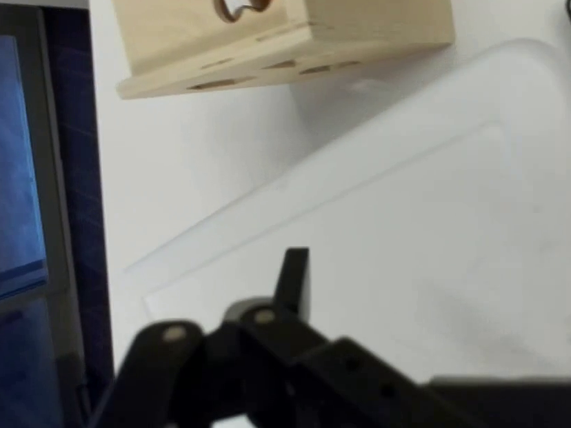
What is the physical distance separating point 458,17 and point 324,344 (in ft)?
0.841

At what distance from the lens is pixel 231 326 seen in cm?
12.1

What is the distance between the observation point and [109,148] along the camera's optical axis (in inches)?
22.51

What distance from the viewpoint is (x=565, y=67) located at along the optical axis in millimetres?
161

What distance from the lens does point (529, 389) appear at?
91mm

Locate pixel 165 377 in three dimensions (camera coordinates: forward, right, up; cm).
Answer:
(9.8, -2.2, -3.0)

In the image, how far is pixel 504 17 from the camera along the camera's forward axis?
0.895ft

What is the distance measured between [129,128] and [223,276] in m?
0.288

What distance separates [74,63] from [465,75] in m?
2.194

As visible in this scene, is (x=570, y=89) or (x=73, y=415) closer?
(x=570, y=89)

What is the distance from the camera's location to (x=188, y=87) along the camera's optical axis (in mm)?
292

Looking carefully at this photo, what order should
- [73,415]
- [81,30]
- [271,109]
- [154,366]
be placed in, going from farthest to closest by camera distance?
[73,415], [81,30], [271,109], [154,366]

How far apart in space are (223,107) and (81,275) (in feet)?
7.611

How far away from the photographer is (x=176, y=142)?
495mm

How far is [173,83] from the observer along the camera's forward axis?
259 millimetres

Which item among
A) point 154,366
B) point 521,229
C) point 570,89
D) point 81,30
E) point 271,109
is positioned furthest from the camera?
point 81,30

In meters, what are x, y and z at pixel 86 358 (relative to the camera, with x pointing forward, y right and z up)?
(2.714, -0.990, -0.730)

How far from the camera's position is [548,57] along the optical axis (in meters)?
0.161

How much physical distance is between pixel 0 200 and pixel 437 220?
2.802m

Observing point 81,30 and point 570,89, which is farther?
point 81,30

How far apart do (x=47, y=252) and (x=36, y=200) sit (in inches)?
9.71

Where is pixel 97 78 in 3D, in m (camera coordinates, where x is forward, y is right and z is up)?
(0.549, -0.191, 0.140)

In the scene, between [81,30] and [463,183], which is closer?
[463,183]
